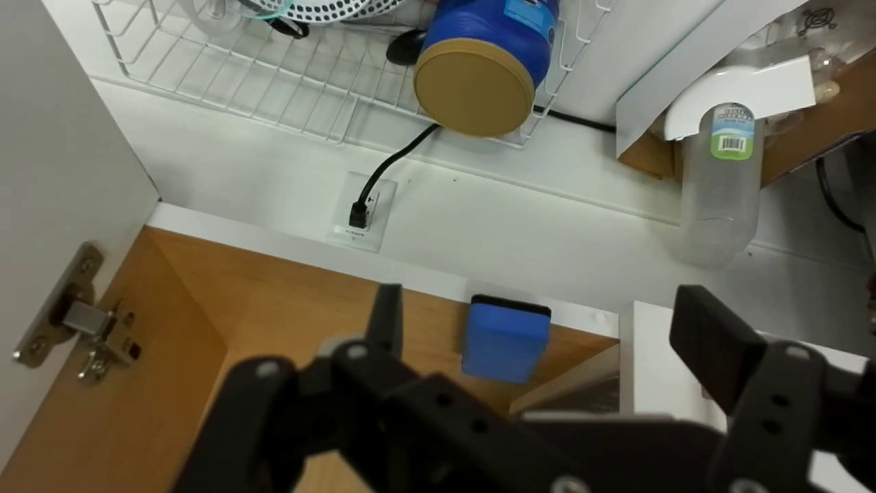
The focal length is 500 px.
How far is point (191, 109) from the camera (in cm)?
74.6
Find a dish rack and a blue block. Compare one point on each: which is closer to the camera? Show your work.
Dish rack: pixel (278, 79), depth ≈ 78.1 cm
Blue block: pixel (509, 324), depth ≈ 31.7 cm
Depths: 31.7 < 78.1
Answer: blue block
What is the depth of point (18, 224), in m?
0.222
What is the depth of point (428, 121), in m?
0.795
